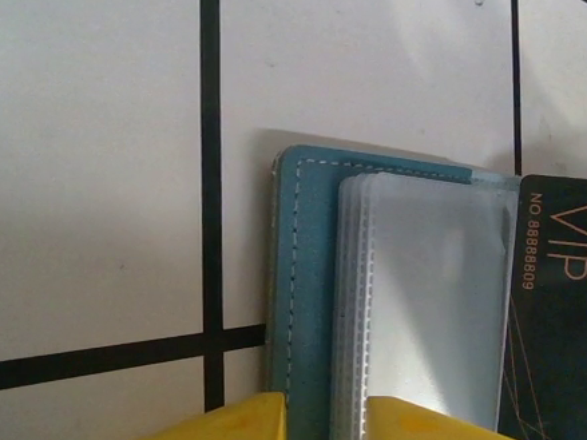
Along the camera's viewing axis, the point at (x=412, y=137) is 125 mm out.
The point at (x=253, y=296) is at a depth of 98 mm.
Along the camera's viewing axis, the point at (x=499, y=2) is 149 mm out.
